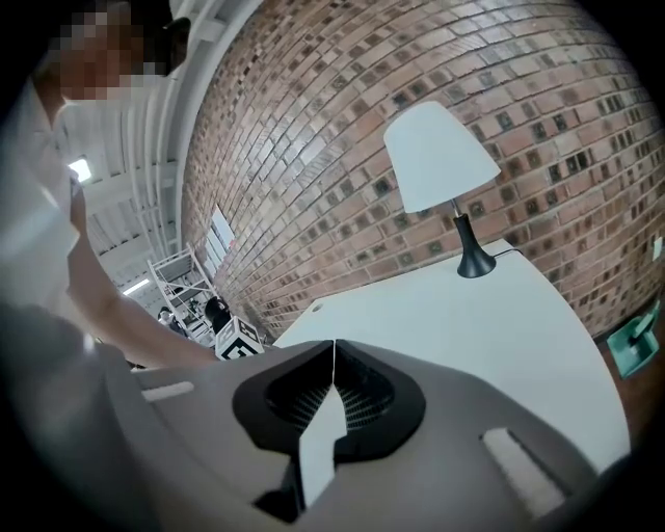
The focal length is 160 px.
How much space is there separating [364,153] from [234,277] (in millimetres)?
1435

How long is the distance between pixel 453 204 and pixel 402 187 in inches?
4.88

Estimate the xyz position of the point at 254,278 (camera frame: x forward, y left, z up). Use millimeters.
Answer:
(1097, 593, -118)

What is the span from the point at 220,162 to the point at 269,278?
822 mm

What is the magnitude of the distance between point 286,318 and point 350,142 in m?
1.122

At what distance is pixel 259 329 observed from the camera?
159.9cm

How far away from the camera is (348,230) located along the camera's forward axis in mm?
559

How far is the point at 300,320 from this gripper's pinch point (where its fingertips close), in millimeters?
602

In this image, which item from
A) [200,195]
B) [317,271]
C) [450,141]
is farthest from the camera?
[200,195]

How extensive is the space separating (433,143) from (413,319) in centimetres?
33.7

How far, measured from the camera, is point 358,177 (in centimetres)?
45.7

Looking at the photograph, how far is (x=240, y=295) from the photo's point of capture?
1.422 m

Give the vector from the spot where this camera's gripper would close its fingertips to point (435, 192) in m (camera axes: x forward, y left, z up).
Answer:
(0.113, -0.178, 0.170)

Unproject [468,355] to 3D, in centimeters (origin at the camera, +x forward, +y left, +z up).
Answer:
(16.3, -19.3, -13.3)

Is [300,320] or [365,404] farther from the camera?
[300,320]

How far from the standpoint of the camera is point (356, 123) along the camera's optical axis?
37.9cm

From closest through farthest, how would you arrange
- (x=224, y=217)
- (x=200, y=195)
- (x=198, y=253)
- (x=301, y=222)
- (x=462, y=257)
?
(x=462, y=257) < (x=301, y=222) < (x=224, y=217) < (x=200, y=195) < (x=198, y=253)

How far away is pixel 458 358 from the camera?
169mm

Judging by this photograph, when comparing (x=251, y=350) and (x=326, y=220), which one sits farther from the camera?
(x=326, y=220)

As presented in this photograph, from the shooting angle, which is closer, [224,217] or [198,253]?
[224,217]

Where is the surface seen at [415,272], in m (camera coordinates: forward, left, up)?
(0.475, -0.267, -0.031)

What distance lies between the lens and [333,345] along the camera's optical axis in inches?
3.88

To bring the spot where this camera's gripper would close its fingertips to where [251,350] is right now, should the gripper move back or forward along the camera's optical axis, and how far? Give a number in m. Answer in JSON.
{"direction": "forward", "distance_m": 0.133}

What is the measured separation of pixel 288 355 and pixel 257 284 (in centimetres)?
116.9

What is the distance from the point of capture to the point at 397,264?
0.521 m

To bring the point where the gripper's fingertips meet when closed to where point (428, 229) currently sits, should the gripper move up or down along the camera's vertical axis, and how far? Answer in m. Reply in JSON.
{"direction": "up", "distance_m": 0.156}

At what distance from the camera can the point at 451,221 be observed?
379 mm
